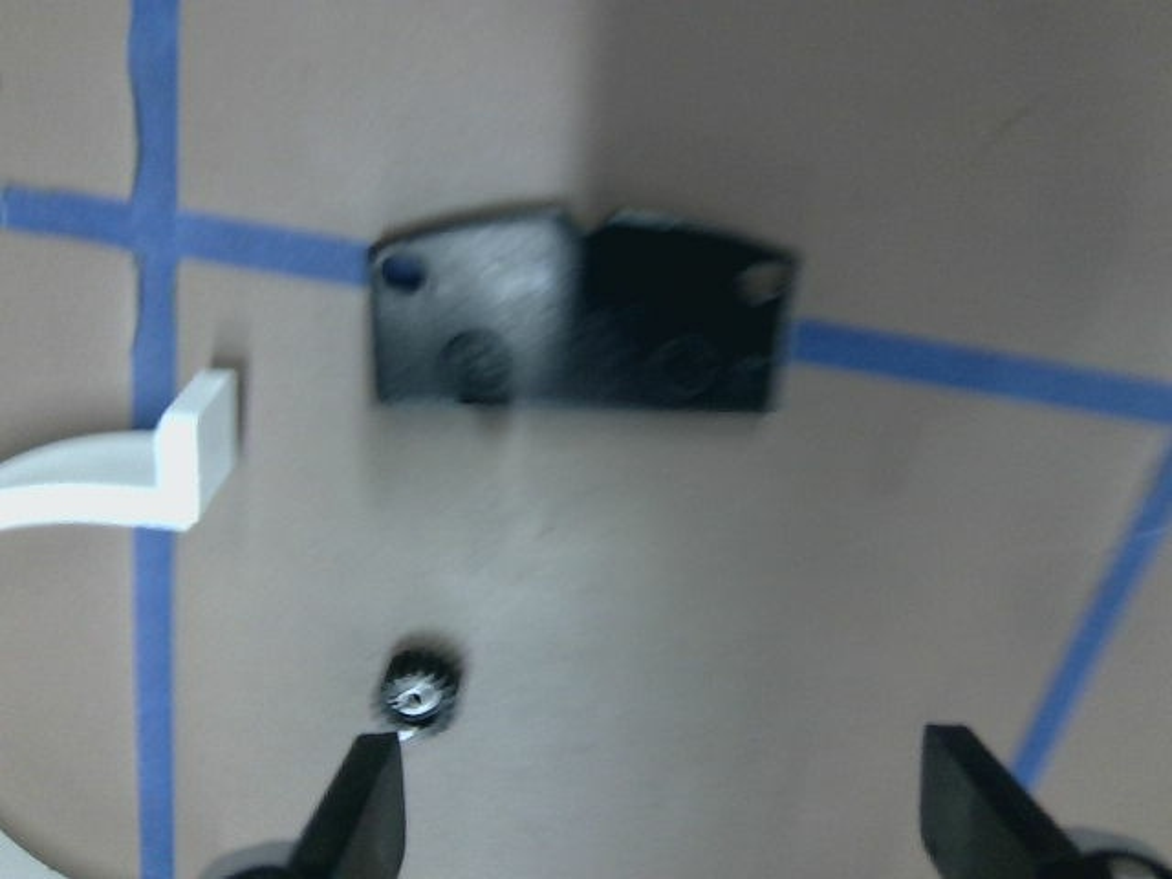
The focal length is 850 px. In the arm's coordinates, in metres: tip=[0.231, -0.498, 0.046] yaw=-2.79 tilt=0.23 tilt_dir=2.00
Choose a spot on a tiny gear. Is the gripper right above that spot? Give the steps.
Tiny gear: at (422, 685)
Spot straight below the gripper: (636, 590)
Gap right in the image ≈ -0.055 m
Gap up in the image ≈ -0.021 m
Image right, in the arm's axes = (cos(yaw), sin(yaw)) = (cos(-2.79), sin(-2.79)) = (-0.939, -0.344)
Image up, in the arm's axes = (-sin(yaw), cos(yaw)) = (0.344, -0.939)
Move = gap right · image right + gap up · image up = -0.055 · (-0.939, -0.344) + (-0.021) · (0.344, -0.939) = (0.044, 0.039) m
Goal = tip + move = (0.231, -0.498) + (0.044, 0.039) = (0.275, -0.459) m
Length of the move = √(0.044² + 0.039²) = 0.059 m
Lined up (within 0.02 m)? 0.059 ≥ 0.02, so no
